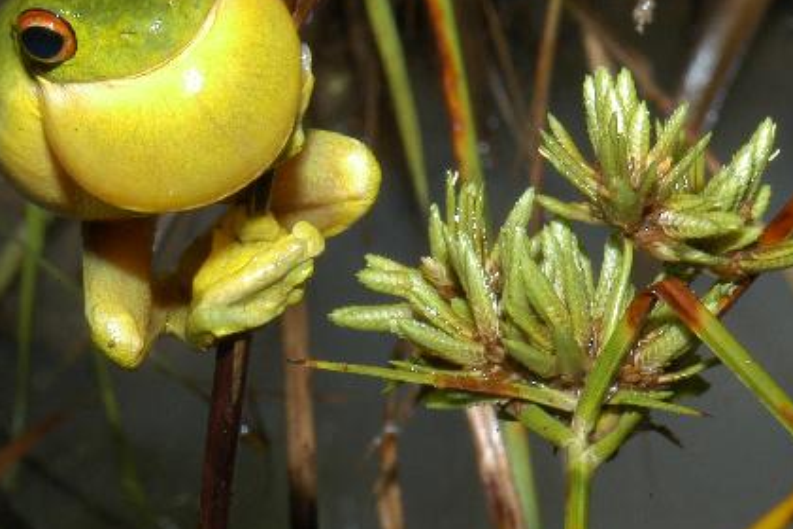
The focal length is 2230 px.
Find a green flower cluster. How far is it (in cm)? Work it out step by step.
Location: (554, 282)
Edge pixels: (372, 373), (773, 153)
Span in pixels = √((773 - 372)² + (373 - 153)²) = 457 px
Actual span ≈ 3.6 cm
Depth = focal length · actual span / span in pixels = 2230 · 3.6 / 457 = 17.6 cm
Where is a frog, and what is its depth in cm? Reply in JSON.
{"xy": [172, 106], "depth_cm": 16.9}
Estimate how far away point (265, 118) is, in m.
0.170
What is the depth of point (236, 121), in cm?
16.9
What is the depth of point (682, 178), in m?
0.168
